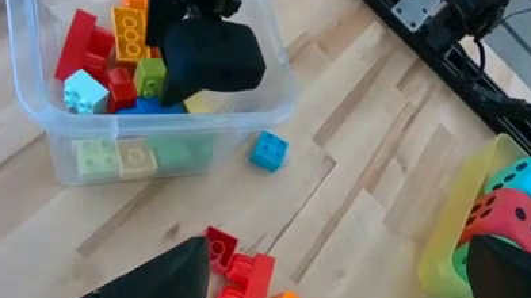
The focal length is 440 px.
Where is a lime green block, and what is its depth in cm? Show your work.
Location: (151, 72)
Opposite edges: (150, 58), (150, 96)
Span in the image = 96 - 58 = 38 px
Actual span: about 3.4 cm
Depth = focal length * actual span / span in the image = 440 * 3.4 / 38 = 39.4 cm
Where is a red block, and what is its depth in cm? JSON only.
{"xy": [508, 217], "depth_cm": 52.2}
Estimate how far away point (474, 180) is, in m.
0.57
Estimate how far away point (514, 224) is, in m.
0.52
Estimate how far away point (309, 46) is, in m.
0.59
